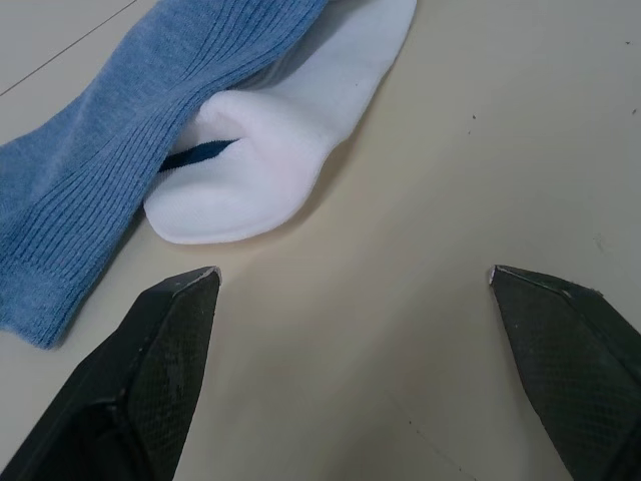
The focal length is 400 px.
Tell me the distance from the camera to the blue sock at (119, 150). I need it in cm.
13.5
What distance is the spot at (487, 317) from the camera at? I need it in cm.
9.7
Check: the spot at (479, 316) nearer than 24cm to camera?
Yep.
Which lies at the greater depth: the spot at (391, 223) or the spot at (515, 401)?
spot at (391, 223)
